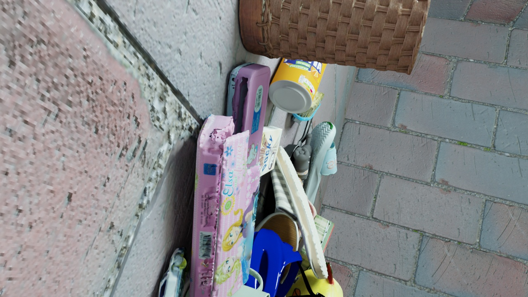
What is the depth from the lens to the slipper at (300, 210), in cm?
73.4
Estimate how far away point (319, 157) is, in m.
0.930
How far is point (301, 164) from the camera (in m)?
0.860
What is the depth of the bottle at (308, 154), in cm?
91.6
